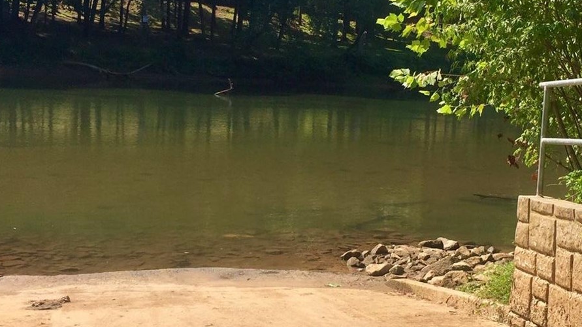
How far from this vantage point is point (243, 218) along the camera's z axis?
15.1 meters

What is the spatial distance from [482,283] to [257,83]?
5022 cm

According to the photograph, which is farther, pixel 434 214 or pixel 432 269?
pixel 434 214

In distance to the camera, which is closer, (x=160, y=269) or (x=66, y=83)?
(x=160, y=269)

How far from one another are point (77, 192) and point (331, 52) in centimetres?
4801

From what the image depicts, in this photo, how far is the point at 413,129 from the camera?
3230 cm

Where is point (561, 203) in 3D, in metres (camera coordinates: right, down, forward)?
(1.77, 0.26, 5.74)

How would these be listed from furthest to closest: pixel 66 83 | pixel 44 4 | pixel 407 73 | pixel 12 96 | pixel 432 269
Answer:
pixel 44 4
pixel 66 83
pixel 12 96
pixel 432 269
pixel 407 73

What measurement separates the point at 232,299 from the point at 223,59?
5337 centimetres

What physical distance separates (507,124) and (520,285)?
29.4 m

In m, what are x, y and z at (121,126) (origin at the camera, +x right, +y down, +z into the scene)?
(-5.43, -1.20, 28.77)

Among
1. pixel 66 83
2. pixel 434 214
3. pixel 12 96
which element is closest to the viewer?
pixel 434 214

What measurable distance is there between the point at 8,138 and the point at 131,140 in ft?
10.7

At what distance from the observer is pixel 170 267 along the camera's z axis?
1172 cm

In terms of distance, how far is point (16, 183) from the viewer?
57.1ft

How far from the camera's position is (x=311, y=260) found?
40.7 feet

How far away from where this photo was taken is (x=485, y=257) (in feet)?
37.5

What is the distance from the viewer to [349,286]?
10.1 m

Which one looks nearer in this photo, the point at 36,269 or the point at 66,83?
the point at 36,269

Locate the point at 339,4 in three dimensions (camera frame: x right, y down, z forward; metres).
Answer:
(3.13, -10.11, 56.39)

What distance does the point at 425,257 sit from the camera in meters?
11.9

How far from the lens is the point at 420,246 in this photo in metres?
13.0

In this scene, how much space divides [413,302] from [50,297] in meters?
3.33
